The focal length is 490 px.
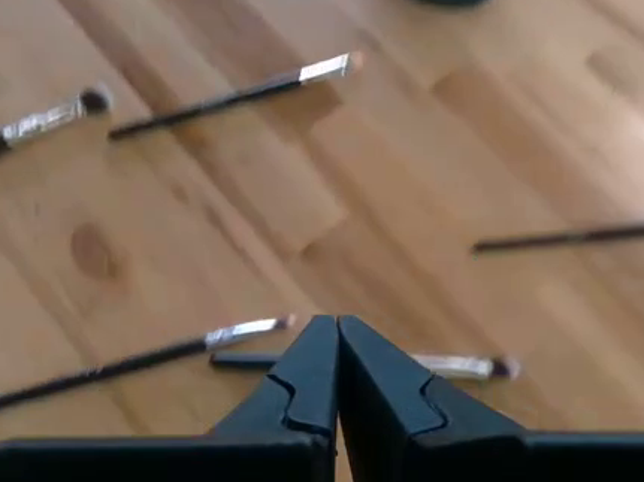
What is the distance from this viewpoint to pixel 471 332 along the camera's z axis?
0.750ft

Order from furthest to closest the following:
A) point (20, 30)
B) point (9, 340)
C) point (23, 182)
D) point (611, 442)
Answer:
point (20, 30)
point (23, 182)
point (9, 340)
point (611, 442)

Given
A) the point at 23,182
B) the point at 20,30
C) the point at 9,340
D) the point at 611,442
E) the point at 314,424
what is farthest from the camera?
the point at 20,30

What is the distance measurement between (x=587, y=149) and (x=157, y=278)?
239 millimetres

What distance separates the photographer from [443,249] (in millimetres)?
242

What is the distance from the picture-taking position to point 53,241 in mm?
217

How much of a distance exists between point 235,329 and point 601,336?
173 millimetres

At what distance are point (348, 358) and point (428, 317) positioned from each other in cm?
14.9

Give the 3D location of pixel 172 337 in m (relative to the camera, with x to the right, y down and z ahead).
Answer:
(-0.065, 0.042, 0.209)

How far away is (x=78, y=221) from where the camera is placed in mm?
222

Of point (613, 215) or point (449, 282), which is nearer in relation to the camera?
point (449, 282)

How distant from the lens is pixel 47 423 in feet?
0.619

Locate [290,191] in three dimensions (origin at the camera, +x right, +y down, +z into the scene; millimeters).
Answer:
(-16, -24, 243)

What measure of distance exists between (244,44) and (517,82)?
0.521 ft

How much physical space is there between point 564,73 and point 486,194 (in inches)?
4.03

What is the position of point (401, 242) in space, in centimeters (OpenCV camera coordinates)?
(3.8, 0.1, 24.1)

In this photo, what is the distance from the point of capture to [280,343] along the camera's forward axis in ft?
0.703

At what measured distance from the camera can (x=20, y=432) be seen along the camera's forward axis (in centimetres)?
18.6

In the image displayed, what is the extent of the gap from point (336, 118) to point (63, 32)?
158 mm

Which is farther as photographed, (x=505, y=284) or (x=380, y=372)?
(x=505, y=284)

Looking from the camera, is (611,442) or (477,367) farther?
(477,367)

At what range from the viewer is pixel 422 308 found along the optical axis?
0.230 metres

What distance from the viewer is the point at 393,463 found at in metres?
0.067
